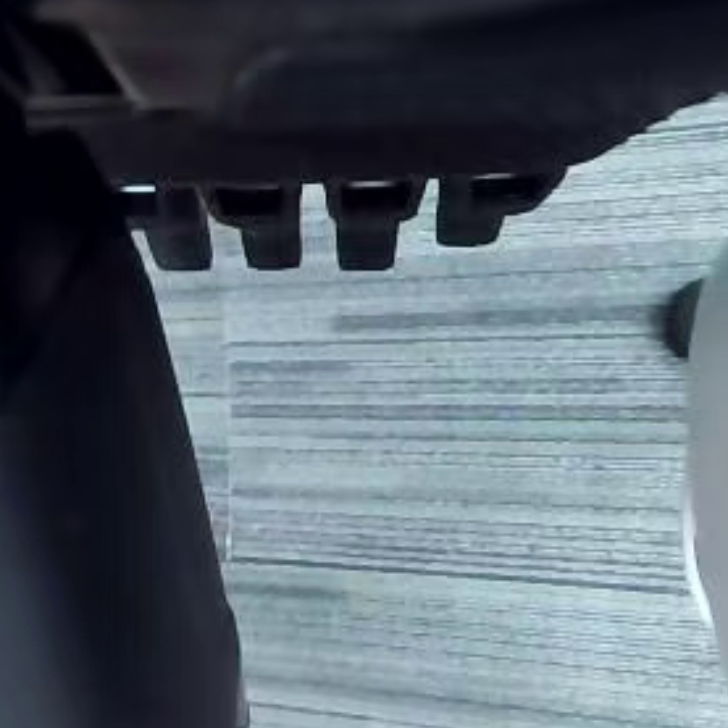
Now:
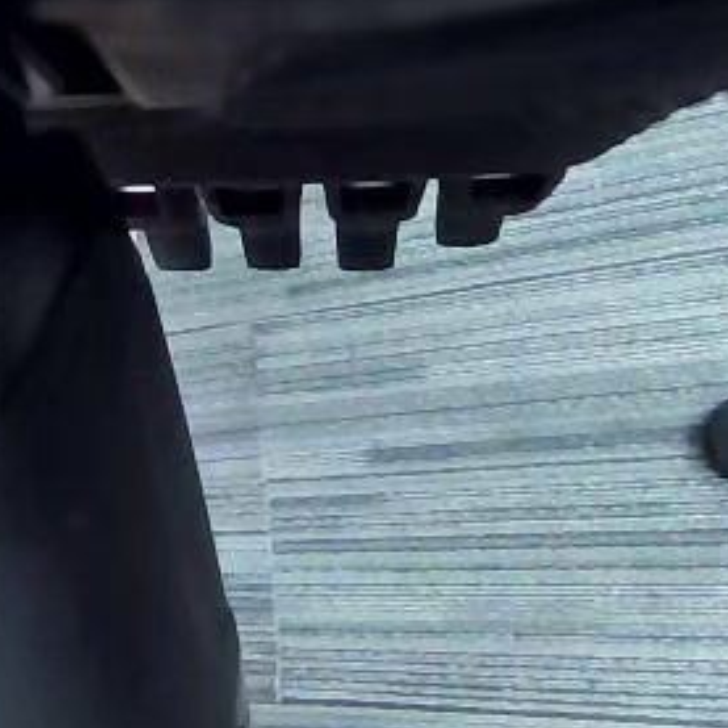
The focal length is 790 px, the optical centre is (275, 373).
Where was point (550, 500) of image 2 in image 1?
[509, 374]
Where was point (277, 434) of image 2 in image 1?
[240, 297]
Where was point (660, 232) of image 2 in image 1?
hidden
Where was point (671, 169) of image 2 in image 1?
hidden
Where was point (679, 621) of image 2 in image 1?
[620, 493]
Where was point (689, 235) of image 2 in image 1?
hidden
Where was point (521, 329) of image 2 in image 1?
hidden
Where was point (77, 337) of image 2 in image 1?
on the gripper
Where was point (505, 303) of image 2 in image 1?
hidden
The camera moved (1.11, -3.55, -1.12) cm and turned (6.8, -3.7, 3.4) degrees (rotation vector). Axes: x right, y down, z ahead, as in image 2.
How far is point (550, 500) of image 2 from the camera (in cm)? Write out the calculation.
Match in image 1: (509, 374)
Lens distortion: small
With the camera's turn undone = (509, 374) rotated by (-6.8, 3.7, -3.4) degrees = (570, 453)
Disparity in y = 453 - 500 = -47 px
Pixels from centre = 453 - 373 = 80 px
Depth = (focal length * move down - pixels from centre * move ahead) / disparity = (790 * (-3.55) - 80 * (-1.12)) / (-47) = (-2804.5 - (-89.6)) / (-47) = -2714.9 / (-47) = 57.8 cm
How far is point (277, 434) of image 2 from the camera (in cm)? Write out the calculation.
Match in image 1: (240, 297)
Lens distortion: small
With the camera's turn undone = (240, 297) rotated by (-6.8, 3.7, -3.4) degrees = (289, 392)
Disparity in y = 392 - 434 = -42 px
Pixels from centre = 392 - 373 = 19 px
Depth = (focal length * move down - pixels from centre * move ahead) / disparity = (790 * (-3.55) - 19 * (-1.12)) / (-42) = (-2804.5 - (-21.28)) / (-42) = -2783.22 / (-42) = 66.3 cm
